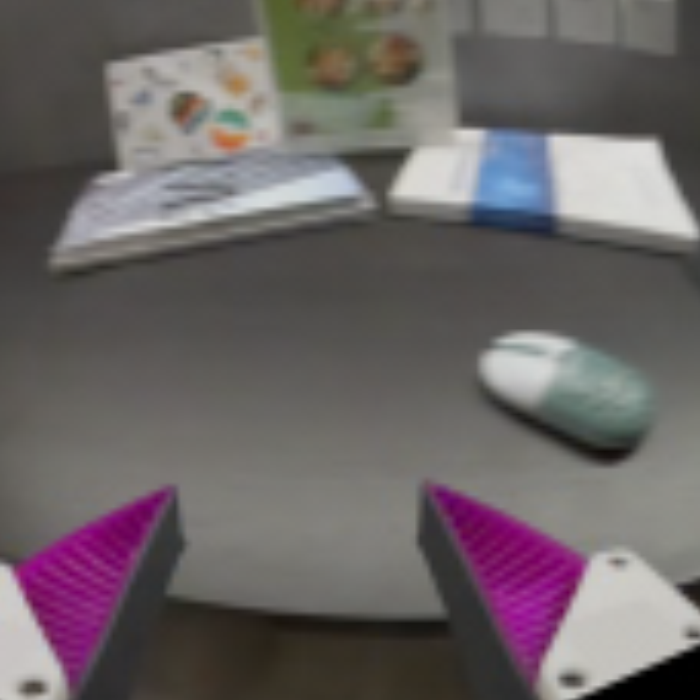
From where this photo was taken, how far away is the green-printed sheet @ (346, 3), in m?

Somewhere near 0.500 m.

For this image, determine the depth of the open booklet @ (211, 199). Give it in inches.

The camera is 20.4 in from the open booklet @ (211, 199).

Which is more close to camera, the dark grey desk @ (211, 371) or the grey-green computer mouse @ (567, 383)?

The closer one is the grey-green computer mouse.

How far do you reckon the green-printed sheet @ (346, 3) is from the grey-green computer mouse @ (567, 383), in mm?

It's about 467 mm.

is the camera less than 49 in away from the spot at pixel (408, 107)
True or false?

true

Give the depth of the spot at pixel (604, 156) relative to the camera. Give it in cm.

Estimated at 54.3 cm.

